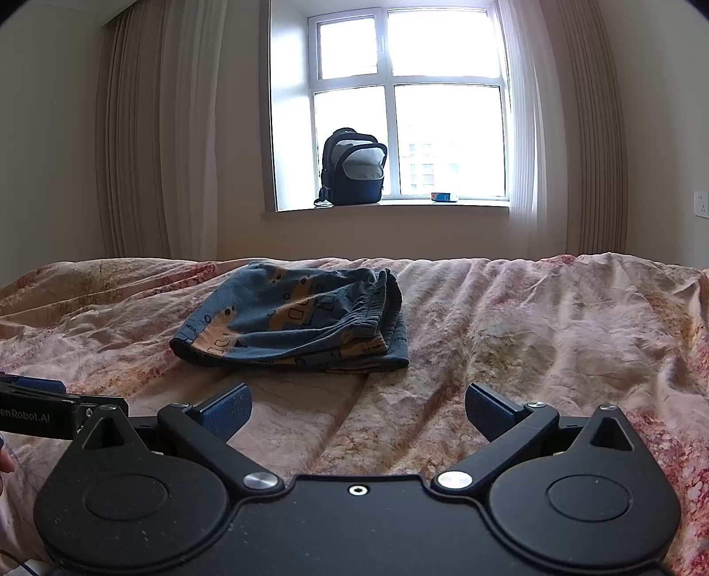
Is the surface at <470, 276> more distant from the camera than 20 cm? yes
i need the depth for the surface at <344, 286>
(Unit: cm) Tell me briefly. That's 37.6 cm.
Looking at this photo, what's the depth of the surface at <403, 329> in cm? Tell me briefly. Somewhere near 32.8 cm.
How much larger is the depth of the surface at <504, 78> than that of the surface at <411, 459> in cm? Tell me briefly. By about 160.5 cm.
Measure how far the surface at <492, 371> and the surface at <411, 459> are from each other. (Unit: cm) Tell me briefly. They're about 11.7 cm apart.
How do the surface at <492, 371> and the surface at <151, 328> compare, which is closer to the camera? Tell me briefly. The surface at <492, 371> is closest.
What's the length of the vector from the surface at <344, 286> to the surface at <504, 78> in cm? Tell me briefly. I'd say 238.4 cm.
